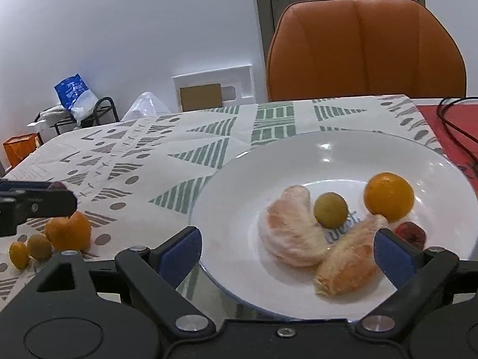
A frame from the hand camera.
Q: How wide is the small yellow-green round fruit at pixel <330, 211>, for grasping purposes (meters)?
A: approx. 0.027 m
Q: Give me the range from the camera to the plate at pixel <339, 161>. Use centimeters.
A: approx. 29.4 cm
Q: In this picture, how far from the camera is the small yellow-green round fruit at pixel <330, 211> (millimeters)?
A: approx. 230 mm
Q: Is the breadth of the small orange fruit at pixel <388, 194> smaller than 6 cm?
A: yes
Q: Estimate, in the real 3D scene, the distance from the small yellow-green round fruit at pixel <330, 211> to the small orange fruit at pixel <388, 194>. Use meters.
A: approx. 0.045 m
